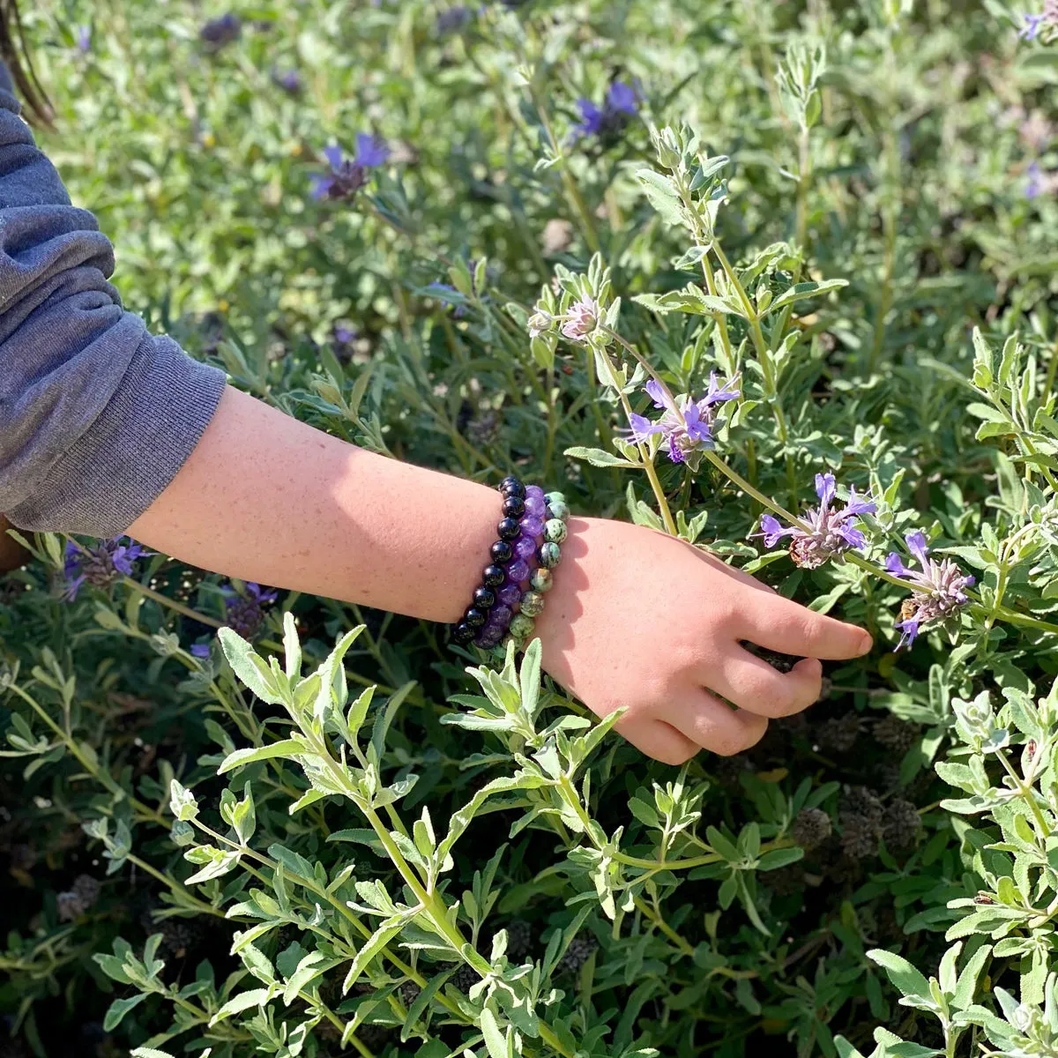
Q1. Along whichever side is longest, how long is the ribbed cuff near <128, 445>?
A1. ~3.6 inches.

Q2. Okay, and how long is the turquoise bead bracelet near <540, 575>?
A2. ~2.7 inches.

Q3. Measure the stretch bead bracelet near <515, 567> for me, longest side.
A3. ~2.8 inches.

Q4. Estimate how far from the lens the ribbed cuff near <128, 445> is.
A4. ~31.6 inches.

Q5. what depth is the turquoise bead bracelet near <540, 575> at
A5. ~32.8 inches.

